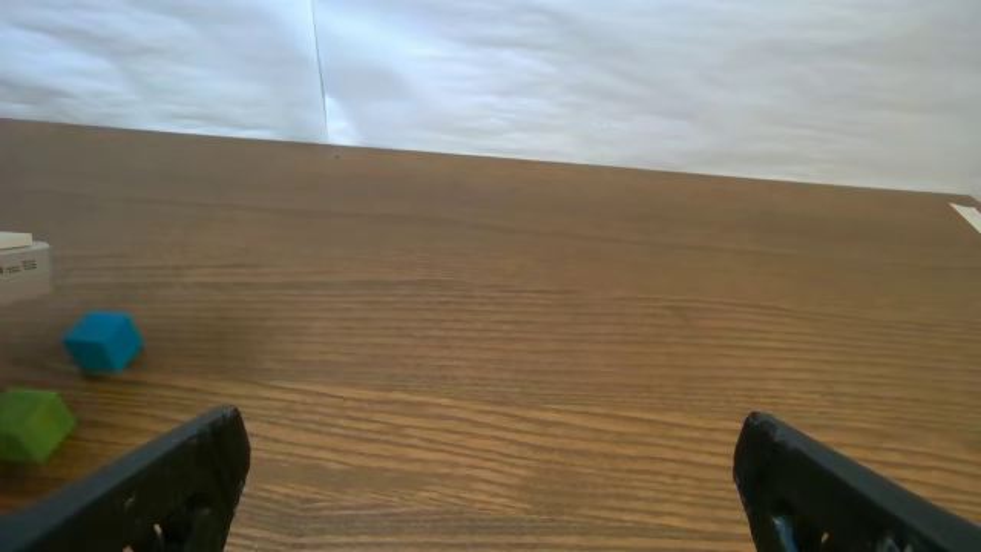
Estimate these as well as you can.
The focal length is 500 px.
Lining my fingers up with the small green cube seen at 36,414 takes a sideways move of 239 mm left.
Lining my fingers up with the blue cube seen at 103,342 takes a sideways move of 240 mm left.
Along the camera's viewing axis, the small green cube seen at 36,414 is 260 mm out.
